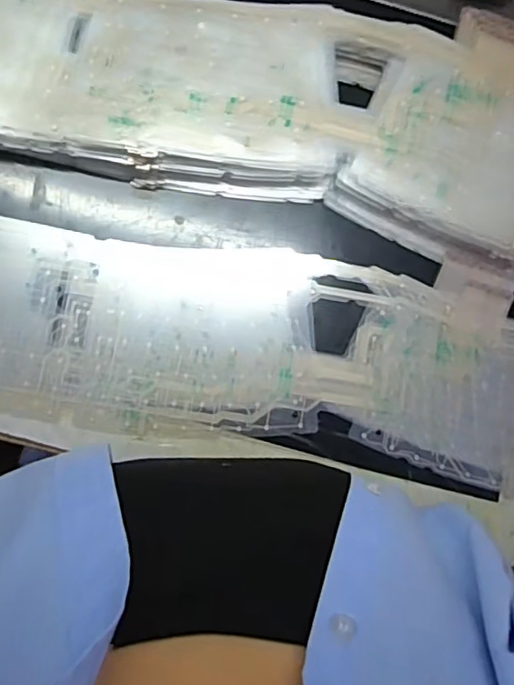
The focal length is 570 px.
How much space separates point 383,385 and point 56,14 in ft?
1.041

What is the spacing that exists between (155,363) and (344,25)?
0.251m

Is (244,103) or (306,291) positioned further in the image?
(306,291)

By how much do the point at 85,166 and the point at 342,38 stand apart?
186 mm

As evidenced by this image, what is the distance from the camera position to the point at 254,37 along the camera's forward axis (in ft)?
1.160

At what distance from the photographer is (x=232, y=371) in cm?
37.8

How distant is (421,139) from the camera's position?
364 mm

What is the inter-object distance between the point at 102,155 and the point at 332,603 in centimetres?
27.7

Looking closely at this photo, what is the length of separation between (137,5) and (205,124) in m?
0.089

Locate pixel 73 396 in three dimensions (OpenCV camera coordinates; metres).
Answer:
(-0.118, 0.034, 0.366)

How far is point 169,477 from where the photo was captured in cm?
29.4

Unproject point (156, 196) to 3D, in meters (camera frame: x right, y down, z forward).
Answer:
(-0.068, -0.099, 0.378)

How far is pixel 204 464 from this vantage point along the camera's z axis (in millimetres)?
310

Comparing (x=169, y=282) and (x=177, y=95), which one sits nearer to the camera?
(x=177, y=95)

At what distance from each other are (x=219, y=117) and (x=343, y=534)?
247 millimetres

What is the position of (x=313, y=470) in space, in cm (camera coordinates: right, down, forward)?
(3.0, 6.8, 31.4)

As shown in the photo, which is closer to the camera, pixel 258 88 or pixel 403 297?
pixel 258 88

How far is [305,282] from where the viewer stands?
38.5cm

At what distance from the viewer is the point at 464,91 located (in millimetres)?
367

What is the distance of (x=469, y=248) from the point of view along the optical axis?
0.391 meters

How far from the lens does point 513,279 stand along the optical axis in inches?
15.59
